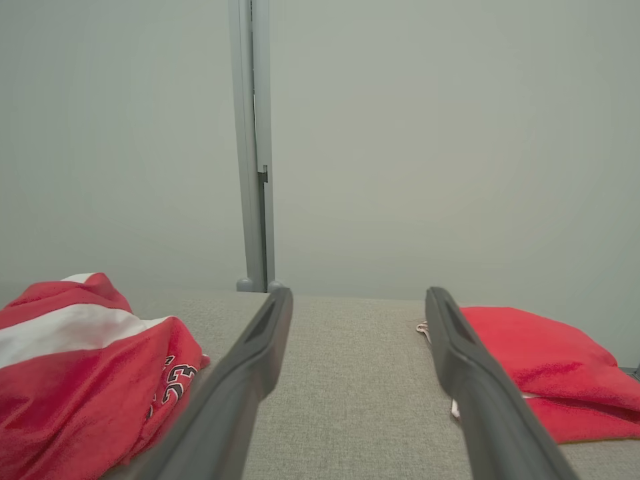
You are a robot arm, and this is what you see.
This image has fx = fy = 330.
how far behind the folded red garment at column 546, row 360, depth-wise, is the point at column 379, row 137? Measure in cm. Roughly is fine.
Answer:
39 cm
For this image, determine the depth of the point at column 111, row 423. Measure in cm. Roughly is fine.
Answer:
20 cm
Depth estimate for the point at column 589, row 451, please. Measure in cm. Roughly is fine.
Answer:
22 cm
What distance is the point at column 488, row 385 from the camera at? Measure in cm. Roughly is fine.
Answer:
7 cm
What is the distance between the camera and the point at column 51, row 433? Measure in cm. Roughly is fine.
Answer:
18 cm
